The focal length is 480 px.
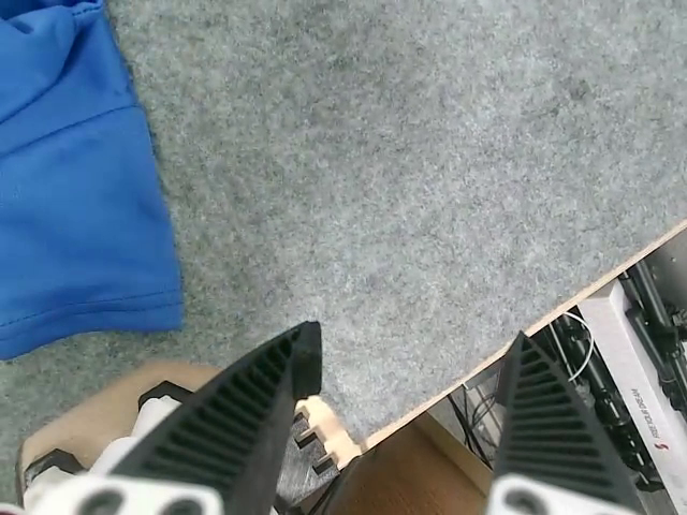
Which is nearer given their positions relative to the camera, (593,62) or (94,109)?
(94,109)

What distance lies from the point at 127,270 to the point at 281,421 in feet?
0.457

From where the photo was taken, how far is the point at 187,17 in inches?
8.49

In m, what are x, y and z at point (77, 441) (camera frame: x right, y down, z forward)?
(-0.127, 0.084, 0.223)

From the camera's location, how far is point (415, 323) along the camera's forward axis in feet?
0.838

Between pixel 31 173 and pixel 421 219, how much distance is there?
17.4 cm

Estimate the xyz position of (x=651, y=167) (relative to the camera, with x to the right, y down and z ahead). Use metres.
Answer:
(0.175, -0.053, 0.286)

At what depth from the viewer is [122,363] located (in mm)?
221

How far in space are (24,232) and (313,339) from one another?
0.486ft

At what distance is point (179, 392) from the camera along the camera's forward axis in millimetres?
230

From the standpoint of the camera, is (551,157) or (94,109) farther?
(551,157)

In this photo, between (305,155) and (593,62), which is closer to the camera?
(305,155)

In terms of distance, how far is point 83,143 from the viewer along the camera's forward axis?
198 millimetres

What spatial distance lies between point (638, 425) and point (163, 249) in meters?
1.129

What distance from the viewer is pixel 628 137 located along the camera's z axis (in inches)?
11.03

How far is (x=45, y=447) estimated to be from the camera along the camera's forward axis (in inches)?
8.64

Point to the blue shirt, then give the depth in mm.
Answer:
(75, 194), 200 mm

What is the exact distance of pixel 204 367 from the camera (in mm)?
230
